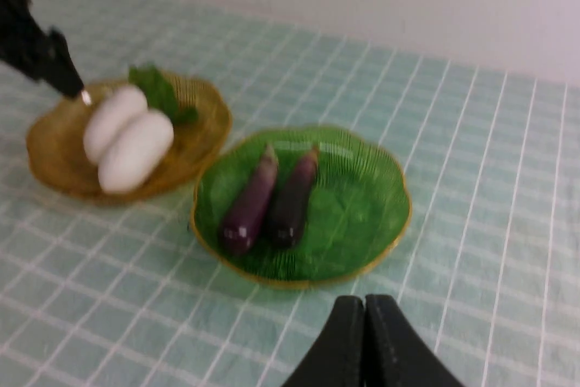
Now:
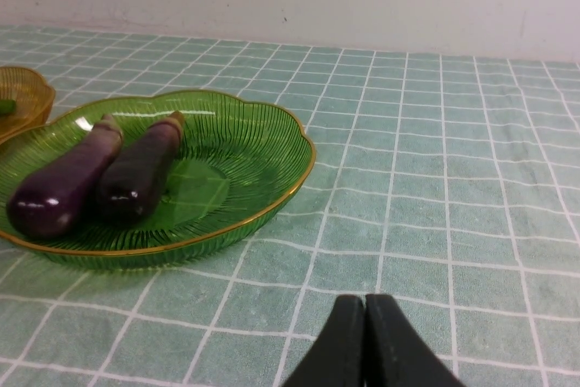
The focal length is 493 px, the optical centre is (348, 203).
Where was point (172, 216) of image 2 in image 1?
[309, 242]
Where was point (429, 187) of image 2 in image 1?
[492, 243]
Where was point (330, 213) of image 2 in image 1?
[416, 257]
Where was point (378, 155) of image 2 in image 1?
[458, 202]
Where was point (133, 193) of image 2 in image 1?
[291, 230]
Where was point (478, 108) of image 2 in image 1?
[553, 156]
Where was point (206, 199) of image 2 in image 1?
[331, 228]
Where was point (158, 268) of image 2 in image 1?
[302, 287]
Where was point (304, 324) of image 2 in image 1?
hidden
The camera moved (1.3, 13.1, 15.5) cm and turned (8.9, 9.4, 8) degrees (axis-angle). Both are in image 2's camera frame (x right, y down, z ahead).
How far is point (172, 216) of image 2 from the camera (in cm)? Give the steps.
Match in image 1: (309, 242)
Lens distortion: small
With the camera's turn undone = (309, 242) rotated by (-8.9, -9.4, -8) degrees = (235, 334)
Disparity in y = 334 - 216 = 118 px
Pixels from centre = 334 - 203 = 131 px
Depth = (focal length * move down - pixels from centre * move ahead) / disparity = (493 * 13.1 - 131 * 15.5) / 118 = (6458.3 - 2030.5) / 118 = 4427.8 / 118 = 37.5 cm
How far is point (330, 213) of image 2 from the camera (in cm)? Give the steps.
Match in image 1: (416, 257)
Lens distortion: small
With the camera's turn undone = (416, 257) rotated by (-8.9, -9.4, -8) degrees = (348, 331)
Disparity in y = 331 - 213 = 118 px
Pixels from centre = 331 - 203 = 128 px
Depth = (focal length * move down - pixels from centre * move ahead) / disparity = (493 * 13.1 - 128 * 15.5) / 118 = (6458.3 - 1984) / 118 = 4474.3 / 118 = 37.9 cm
